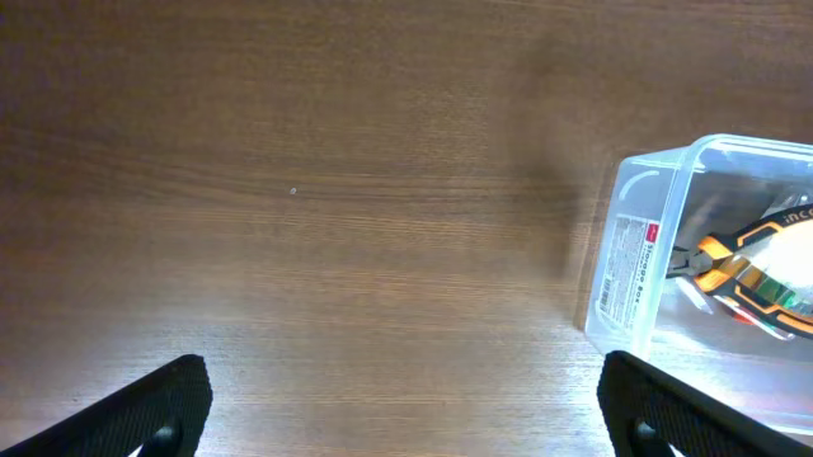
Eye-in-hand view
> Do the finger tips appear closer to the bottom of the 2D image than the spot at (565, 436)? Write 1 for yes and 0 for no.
0
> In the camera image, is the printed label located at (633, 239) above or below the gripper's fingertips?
above
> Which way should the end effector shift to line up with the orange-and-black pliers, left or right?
right
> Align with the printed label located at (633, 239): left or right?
right
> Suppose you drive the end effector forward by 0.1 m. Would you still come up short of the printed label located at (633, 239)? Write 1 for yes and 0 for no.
1
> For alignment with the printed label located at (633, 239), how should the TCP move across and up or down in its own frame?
right by 0.161 m, down by 0.064 m
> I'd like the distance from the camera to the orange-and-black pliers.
0.332 m
